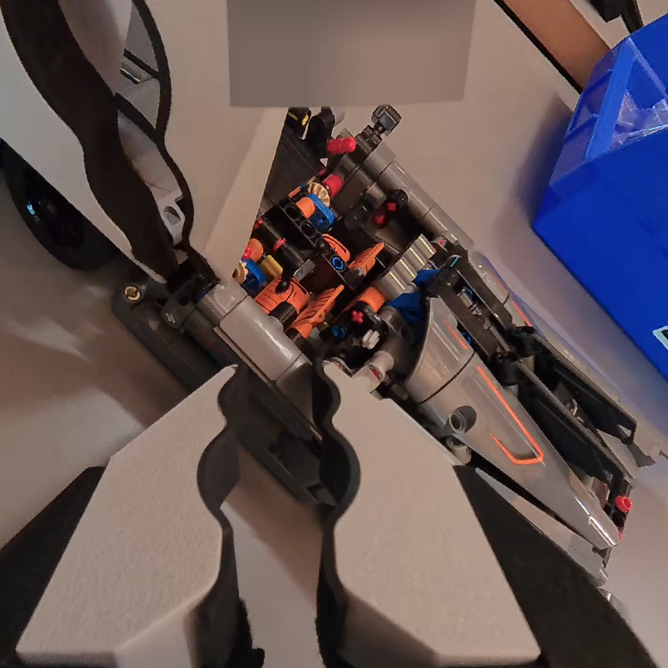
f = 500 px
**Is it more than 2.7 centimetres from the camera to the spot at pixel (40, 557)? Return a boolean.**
true

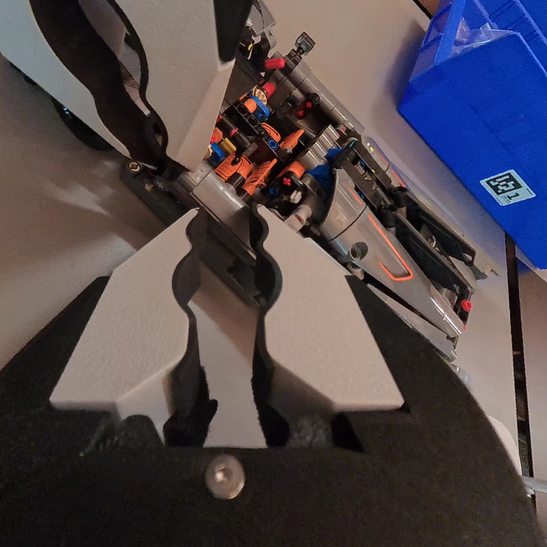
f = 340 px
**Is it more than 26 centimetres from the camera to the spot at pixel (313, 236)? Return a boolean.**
false

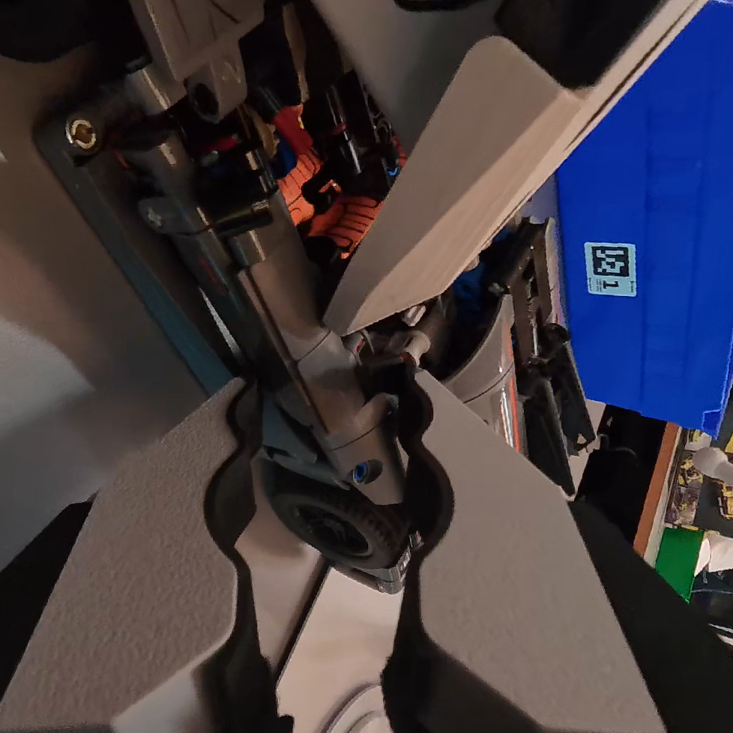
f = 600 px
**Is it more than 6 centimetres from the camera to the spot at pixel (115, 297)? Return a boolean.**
true

